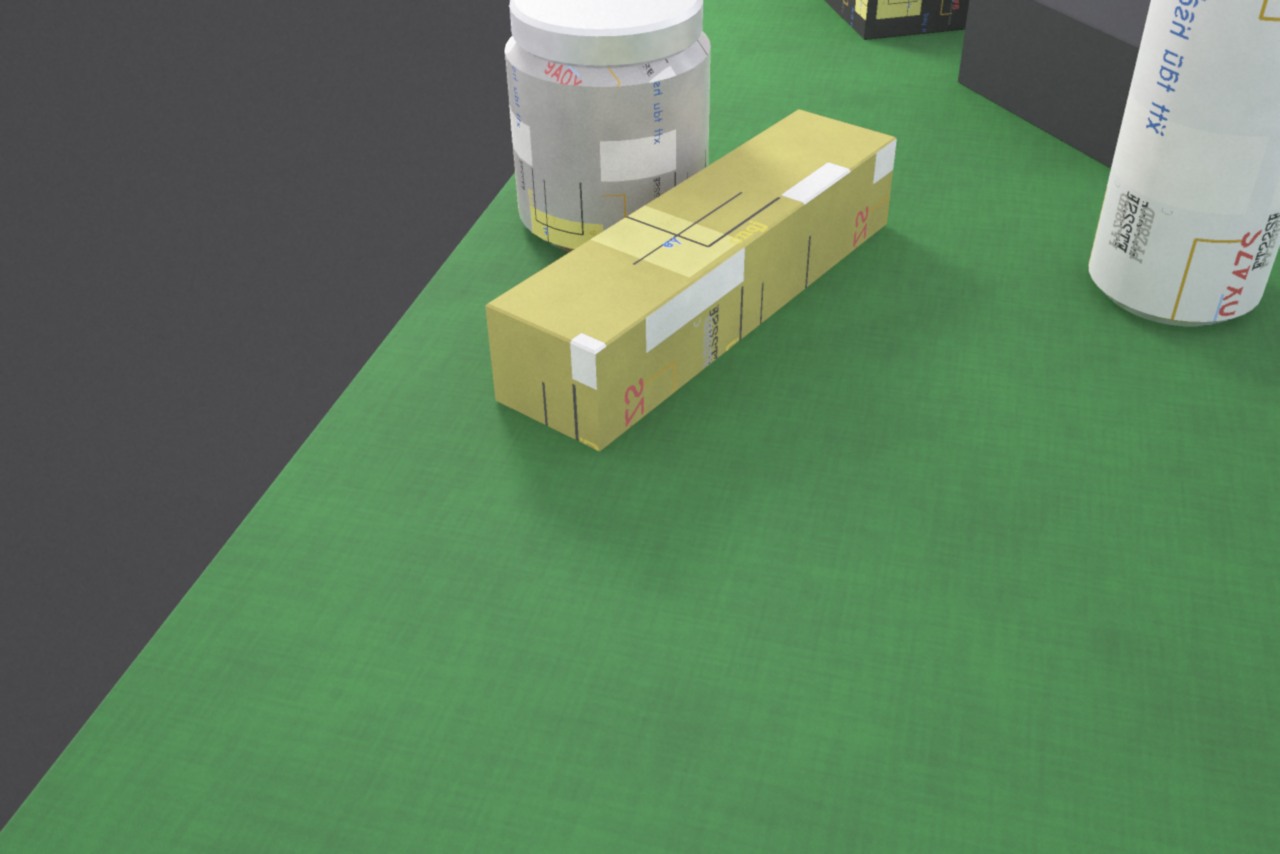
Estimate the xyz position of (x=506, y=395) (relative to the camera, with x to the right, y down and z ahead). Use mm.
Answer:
(-46, -11, 431)

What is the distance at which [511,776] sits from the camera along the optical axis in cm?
31.4

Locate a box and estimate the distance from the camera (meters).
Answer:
(686, 276), 0.424 meters

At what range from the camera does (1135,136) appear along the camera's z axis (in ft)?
1.449

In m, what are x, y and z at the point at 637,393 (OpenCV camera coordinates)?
(-0.001, -0.011, 0.419)

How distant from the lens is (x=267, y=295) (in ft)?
7.491

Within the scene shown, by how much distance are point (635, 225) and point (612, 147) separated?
4.4cm

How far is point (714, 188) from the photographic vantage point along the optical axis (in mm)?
474

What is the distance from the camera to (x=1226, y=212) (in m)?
0.432

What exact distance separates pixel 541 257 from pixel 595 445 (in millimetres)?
130

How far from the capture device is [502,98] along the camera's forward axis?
296.6 centimetres

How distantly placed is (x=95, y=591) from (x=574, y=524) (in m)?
1.501

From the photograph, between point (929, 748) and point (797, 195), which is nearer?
point (929, 748)

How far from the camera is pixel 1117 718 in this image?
0.325 meters

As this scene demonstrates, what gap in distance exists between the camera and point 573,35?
457mm

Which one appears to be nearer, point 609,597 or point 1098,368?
point 609,597

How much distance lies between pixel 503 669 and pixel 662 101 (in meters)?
0.236

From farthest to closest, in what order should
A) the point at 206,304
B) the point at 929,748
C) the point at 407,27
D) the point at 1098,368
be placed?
the point at 407,27 → the point at 206,304 → the point at 1098,368 → the point at 929,748
